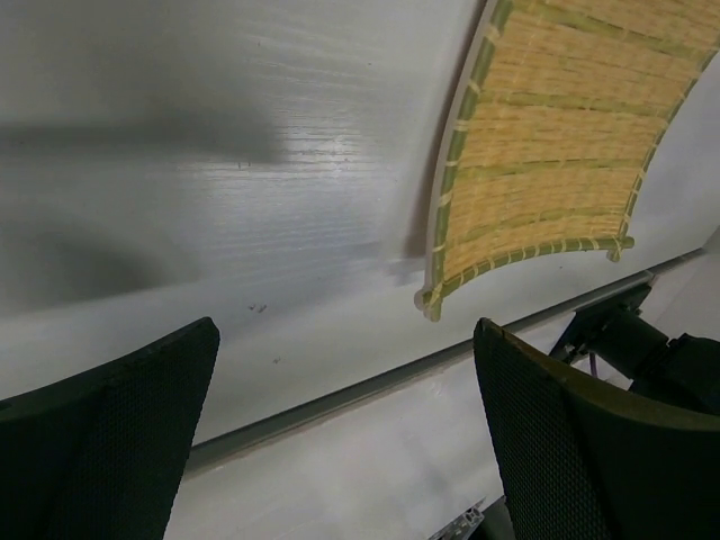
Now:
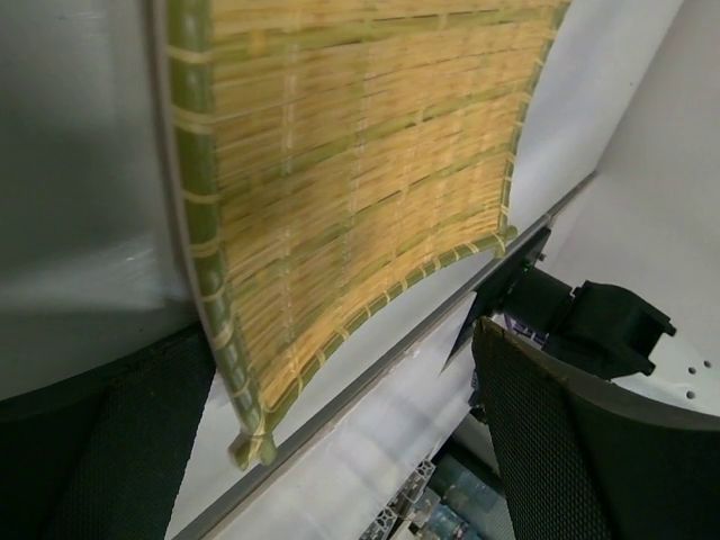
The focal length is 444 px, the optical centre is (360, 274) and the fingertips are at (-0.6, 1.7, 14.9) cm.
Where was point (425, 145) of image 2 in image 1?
[584, 131]
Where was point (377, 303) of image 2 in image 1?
[516, 254]
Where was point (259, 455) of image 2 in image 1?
[433, 306]
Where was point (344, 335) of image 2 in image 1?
[491, 265]
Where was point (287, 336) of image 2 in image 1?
[465, 234]
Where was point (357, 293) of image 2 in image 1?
[507, 235]
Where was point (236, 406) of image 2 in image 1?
[432, 260]
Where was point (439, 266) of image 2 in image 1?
[564, 248]
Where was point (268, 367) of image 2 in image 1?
[452, 248]
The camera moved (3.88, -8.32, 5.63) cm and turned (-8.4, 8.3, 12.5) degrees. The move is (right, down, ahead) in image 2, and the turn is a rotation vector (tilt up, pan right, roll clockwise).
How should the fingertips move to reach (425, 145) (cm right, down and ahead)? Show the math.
In image 1: (584, 131)
Lens distortion: small
Without the rotation = (584, 131) rotated by (8.4, -8.3, -12.5) degrees = (478, 26)
Disparity in y = 26 - 145 = -119 px
Pixels from centre = 26 - 274 = -248 px
Depth = (focal length * move down - pixels from centre * move ahead) / disparity = (444 * (-8.32) - (-248) * 5.63) / (-119) = (-3694.08 - (-1396.24)) / (-119) = -2297.84 / (-119) = 19.3 cm
Right of the camera = (x - centre x) * depth / focal length = (425 - 360) * 19.3 / 444 = 2.8 cm
Down from the camera = (y - centre y) * depth / focal length = (145 - 274) * 19.3 / 444 = -5.6 cm
Offset = (right, down, depth) - fingertips = (2.8, -5.6, 19.3) - (-0.6, 1.7, 14.9) = (3.4, -7.3, 4.4) cm
Between the fingers? no
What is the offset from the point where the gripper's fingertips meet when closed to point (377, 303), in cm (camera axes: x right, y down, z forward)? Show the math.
In image 1: (516, 254)
Lens distortion: small
Without the rotation = (516, 254) rotated by (8.4, -8.3, -12.5) degrees = (435, 164)
Disparity in y = 164 - 303 = -139 px
Pixels from centre = 164 - 274 = -110 px
Depth = (focal length * move down - pixels from centre * move ahead) / disparity = (444 * (-8.32) - (-110) * 5.63) / (-139) = (-3694.08 - (-619.3)) / (-139) = -3074.78 / (-139) = 22.1 cm
Right of the camera = (x - centre x) * depth / focal length = (377 - 360) * 22.1 / 444 = 0.8 cm
Down from the camera = (y - centre y) * depth / focal length = (303 - 274) * 22.1 / 444 = 1.4 cm
Offset = (right, down, depth) - fingertips = (0.8, 1.4, 22.1) - (-0.6, 1.7, 14.9) = (1.4, -0.3, 7.2) cm
Between the fingers? no
